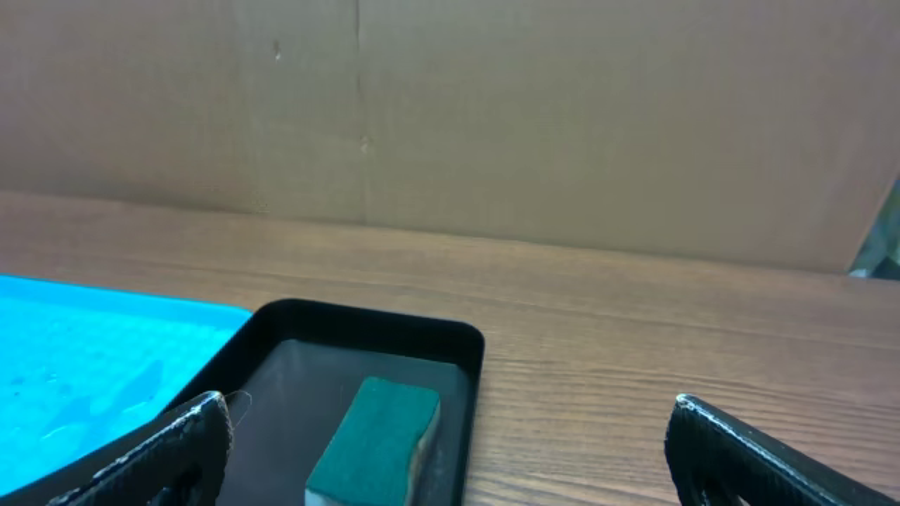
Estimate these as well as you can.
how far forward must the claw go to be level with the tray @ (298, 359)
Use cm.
23.6
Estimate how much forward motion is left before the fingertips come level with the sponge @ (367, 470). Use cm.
10.9
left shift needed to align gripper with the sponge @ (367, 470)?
Yes
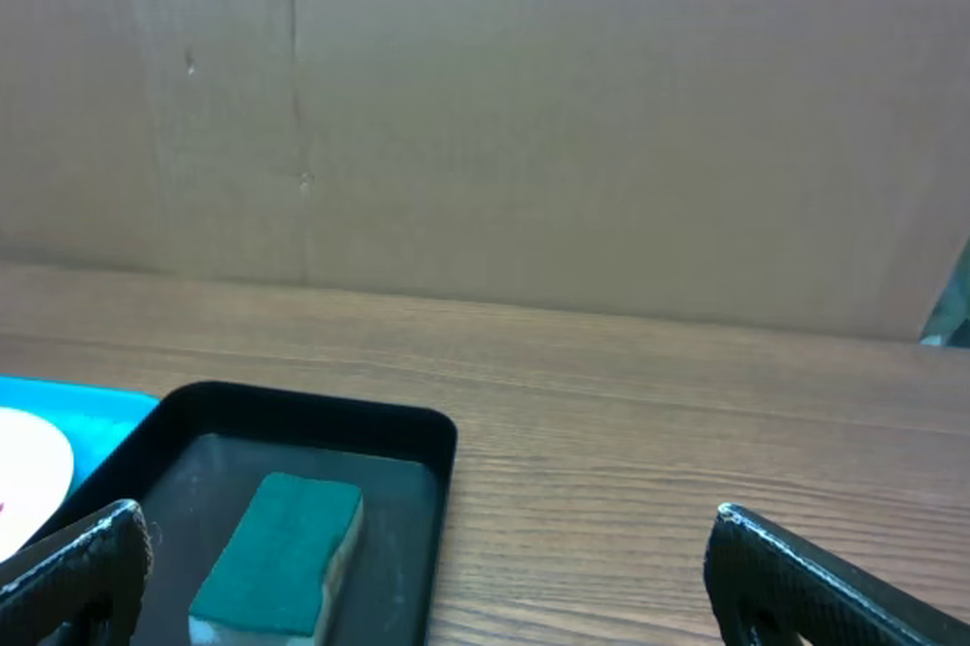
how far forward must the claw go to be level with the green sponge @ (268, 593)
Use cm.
11.0
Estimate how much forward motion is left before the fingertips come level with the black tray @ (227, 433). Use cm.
25.4
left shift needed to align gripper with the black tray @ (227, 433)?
Yes
